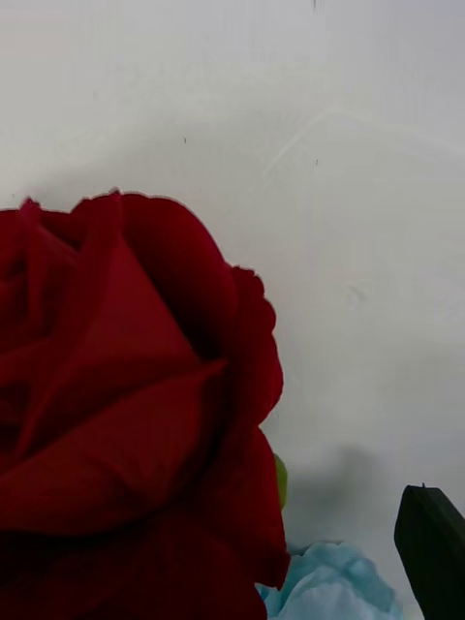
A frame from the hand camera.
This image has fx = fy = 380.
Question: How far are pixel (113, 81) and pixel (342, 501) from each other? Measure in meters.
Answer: Around 0.161 meters, point to point.

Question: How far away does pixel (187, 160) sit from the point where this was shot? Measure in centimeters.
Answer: About 9.9 centimeters.

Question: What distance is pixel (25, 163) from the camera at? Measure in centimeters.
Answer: Close to 9.4 centimeters.

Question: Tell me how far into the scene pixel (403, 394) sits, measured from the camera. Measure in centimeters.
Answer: Maybe 13.5 centimeters.

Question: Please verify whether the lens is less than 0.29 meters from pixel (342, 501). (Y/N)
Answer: Y

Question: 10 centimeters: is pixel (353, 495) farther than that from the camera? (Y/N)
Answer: Y

